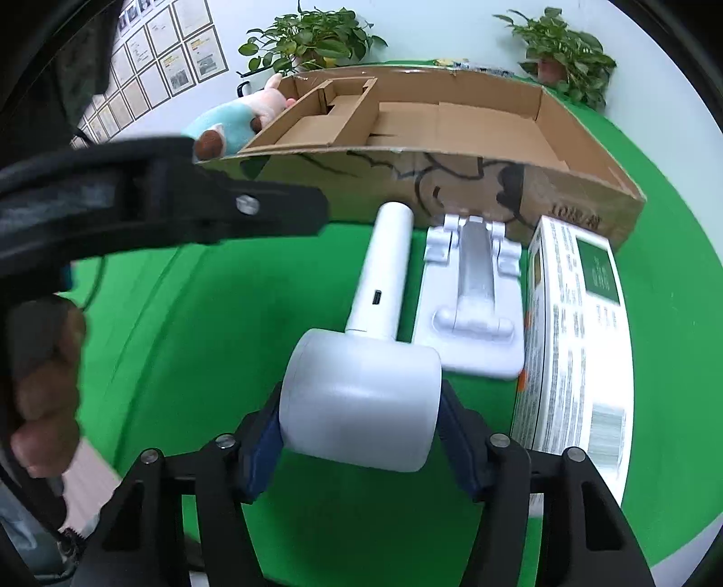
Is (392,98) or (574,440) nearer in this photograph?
(574,440)

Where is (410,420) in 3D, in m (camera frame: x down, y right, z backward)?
(0.037, 0.017, -0.092)

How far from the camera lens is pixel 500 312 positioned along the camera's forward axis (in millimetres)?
143

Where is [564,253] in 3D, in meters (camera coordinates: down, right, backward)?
(-0.038, 0.124, -0.136)

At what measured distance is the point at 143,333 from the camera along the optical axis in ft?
0.620

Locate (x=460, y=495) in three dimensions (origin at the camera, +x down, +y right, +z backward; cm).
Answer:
(9.1, 4.9, -11.3)

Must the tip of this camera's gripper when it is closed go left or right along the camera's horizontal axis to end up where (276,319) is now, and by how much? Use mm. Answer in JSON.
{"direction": "left", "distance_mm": 57}

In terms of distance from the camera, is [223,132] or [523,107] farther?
[523,107]

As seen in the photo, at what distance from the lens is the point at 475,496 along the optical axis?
0.197 ft

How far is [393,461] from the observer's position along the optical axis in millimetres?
95

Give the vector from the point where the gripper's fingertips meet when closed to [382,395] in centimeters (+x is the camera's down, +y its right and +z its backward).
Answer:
(-0.9, 0.6, 3.5)

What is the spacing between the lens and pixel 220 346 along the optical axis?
0.569 ft

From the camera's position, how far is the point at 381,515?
113mm

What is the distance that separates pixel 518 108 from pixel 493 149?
18.1 cm

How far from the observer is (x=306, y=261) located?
0.202 meters

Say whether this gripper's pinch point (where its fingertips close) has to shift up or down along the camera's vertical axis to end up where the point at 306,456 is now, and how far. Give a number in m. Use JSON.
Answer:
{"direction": "down", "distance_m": 0.039}

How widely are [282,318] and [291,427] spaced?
96 millimetres

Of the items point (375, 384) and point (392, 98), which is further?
point (392, 98)

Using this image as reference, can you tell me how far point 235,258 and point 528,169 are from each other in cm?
22.8

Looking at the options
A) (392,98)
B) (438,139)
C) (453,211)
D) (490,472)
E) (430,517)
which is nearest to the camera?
(490,472)

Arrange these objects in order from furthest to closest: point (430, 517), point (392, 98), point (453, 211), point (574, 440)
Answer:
point (392, 98) → point (453, 211) → point (430, 517) → point (574, 440)

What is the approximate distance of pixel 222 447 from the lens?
7.0cm

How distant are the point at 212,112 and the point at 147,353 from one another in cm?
22.3

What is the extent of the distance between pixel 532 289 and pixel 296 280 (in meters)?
0.159

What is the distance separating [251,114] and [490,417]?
12.11 inches

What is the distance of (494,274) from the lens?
15.7cm

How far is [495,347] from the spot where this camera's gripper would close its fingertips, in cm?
7.3
